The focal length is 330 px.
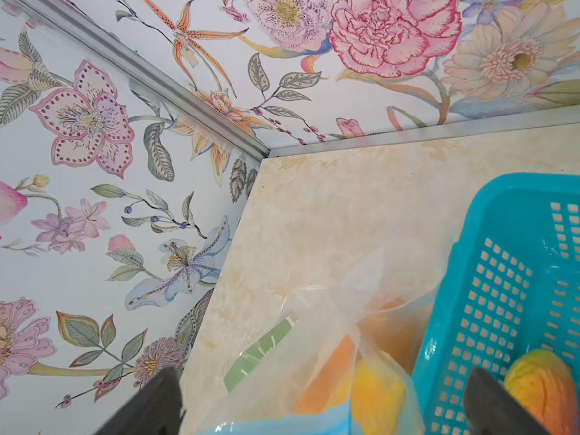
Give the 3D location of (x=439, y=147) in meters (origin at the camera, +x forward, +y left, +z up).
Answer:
(0.419, -0.202, 0.088)

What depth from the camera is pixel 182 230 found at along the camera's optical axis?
0.694 m

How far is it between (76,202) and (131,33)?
10.60 inches

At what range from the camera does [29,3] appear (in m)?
0.509

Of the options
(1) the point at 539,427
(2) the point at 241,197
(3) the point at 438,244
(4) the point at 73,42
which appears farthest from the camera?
(2) the point at 241,197

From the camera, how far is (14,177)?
0.537m

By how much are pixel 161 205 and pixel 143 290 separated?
152 mm

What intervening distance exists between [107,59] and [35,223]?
0.888ft

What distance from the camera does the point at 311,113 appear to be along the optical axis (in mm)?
550

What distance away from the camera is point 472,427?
0.091 meters

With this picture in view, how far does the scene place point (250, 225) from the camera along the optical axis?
68.2cm

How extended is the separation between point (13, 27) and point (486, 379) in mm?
696

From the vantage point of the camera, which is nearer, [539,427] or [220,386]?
[539,427]

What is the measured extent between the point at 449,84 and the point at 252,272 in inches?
17.00

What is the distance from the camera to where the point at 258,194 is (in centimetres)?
70.7

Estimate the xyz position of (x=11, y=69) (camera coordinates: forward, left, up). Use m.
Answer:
(0.525, 0.401, 0.202)

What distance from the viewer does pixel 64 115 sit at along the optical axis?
22.31 inches

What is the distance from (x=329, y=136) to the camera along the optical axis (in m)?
0.595

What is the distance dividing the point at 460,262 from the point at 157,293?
0.583 m

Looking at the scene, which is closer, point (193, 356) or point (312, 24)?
point (312, 24)

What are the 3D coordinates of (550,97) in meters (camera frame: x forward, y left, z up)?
(0.328, -0.289, 0.124)

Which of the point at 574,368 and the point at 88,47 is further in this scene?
the point at 88,47

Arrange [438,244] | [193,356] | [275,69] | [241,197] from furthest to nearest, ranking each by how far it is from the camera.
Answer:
[241,197], [193,356], [275,69], [438,244]
